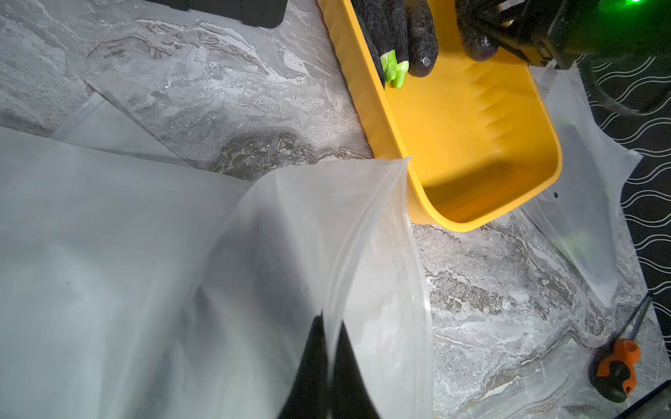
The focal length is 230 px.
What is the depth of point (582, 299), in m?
0.371
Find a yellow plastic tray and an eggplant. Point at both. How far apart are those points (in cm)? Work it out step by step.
Yellow plastic tray: pixel (464, 118), depth: about 35.5 cm
Eggplant: pixel (423, 39), depth: about 29.8 cm
Offset across the image: about 11.4 cm
Depth offset = 35.5 - 29.8 = 5.7 cm
Straight-line distance = sqrt(offset across the image^2 + depth offset^2) = sqrt(11.4^2 + 5.7^2) = 12.7 cm
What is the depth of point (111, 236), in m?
0.187
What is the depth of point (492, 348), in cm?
29.4
